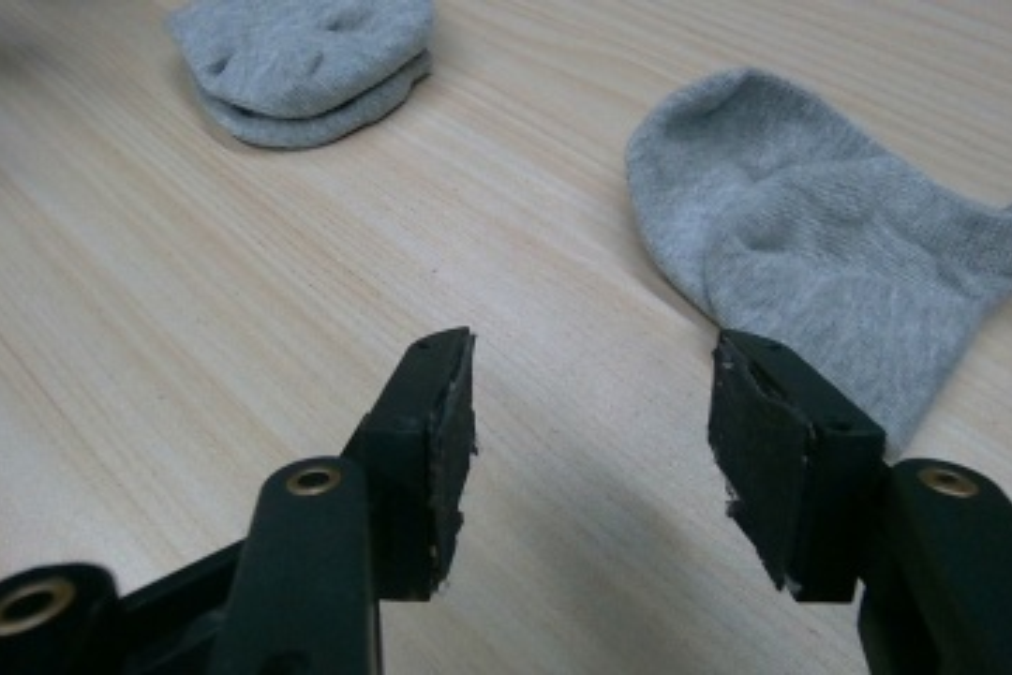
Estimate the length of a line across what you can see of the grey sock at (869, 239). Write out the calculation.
Real span ≈ 8.8 cm
Opposite edges: (676, 92), (978, 322)
Apparent span = √((978 − 676)² + (322 − 92)²) = 380 px
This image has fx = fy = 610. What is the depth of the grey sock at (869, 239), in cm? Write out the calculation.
Distance from the camera = focal length × real span ÷ apparent span = 610 × 8.8 ÷ 380 = 14.1 cm
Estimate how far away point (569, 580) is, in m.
0.119
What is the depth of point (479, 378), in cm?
14.3
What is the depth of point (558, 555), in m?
0.121
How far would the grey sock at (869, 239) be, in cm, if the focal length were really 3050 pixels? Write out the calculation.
Distance from the camera = focal length × real span ÷ apparent span = 3050 × 8.8 ÷ 380 = 70.6 cm
